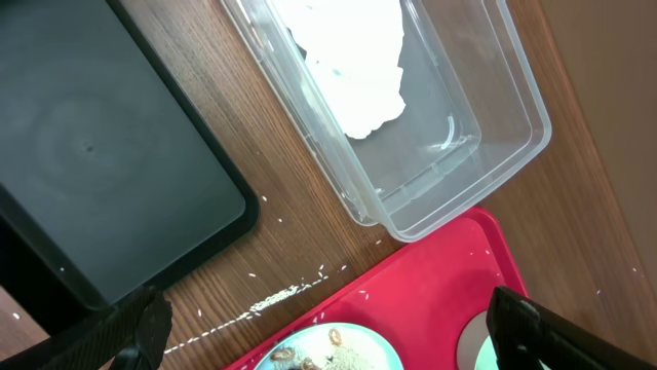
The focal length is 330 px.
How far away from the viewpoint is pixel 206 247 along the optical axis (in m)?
0.315

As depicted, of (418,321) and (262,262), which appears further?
(418,321)

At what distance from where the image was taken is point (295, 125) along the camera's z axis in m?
0.337

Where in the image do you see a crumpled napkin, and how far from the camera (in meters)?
[353,62], 0.316 meters

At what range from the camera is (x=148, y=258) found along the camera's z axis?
0.990 ft

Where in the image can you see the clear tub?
(493, 134)

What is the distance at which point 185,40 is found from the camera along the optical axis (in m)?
0.303

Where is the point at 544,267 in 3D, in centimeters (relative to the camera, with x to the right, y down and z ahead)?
(29.3, 11.1, 44.8)

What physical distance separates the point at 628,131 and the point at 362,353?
49.1 centimetres

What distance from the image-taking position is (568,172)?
450 millimetres

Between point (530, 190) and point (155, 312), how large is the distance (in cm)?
46.4

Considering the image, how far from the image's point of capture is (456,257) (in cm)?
40.2

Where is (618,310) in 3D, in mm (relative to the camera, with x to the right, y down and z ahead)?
(437, 188, 497)

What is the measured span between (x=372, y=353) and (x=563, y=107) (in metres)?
0.400

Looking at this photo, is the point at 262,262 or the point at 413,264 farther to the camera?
the point at 413,264

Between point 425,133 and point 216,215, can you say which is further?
point 425,133

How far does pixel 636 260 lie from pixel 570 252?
0.460ft

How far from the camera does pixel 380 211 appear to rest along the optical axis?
0.833ft

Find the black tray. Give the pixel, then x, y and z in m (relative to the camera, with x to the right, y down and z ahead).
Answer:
[92,154], at (-0.204, -0.027, 0.285)

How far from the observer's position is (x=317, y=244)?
1.152 ft
